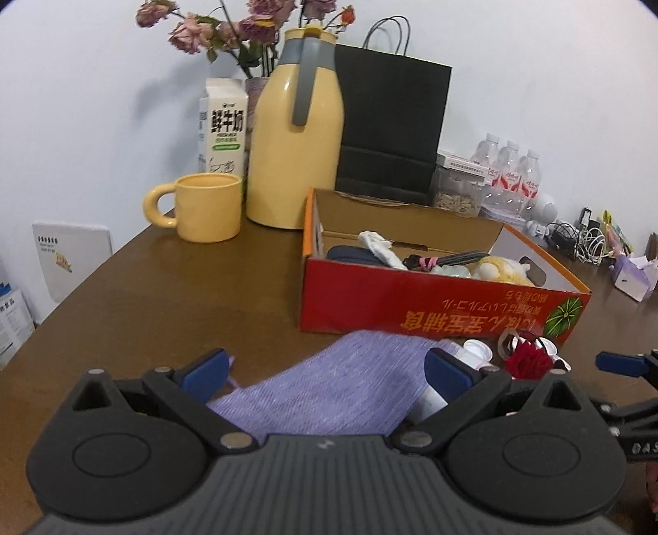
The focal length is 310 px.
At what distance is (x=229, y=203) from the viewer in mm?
381

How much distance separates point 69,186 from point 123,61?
40.8 centimetres

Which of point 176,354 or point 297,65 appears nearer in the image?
point 176,354

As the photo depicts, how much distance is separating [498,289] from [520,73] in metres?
0.66

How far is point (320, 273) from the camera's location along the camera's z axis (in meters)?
0.23

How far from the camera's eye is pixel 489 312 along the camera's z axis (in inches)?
10.00

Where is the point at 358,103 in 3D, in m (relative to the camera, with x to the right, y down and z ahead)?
(0.059, -0.317, 0.502)

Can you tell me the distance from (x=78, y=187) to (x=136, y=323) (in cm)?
77.3

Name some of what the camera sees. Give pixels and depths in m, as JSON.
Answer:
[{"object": "purple cloth", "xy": [329, 382], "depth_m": 0.198}]

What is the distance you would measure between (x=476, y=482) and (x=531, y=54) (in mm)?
879

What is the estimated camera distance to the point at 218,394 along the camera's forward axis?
0.19m

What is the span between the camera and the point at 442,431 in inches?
2.47

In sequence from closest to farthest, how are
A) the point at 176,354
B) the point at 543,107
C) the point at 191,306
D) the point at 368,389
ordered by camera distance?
the point at 368,389, the point at 176,354, the point at 191,306, the point at 543,107

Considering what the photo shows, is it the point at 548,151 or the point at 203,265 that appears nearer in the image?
the point at 203,265

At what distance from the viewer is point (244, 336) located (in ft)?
0.80

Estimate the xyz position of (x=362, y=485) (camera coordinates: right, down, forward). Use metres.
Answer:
(0.006, 0.038, 0.046)

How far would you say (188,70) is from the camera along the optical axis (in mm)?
543

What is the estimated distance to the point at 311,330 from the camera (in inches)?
10.18
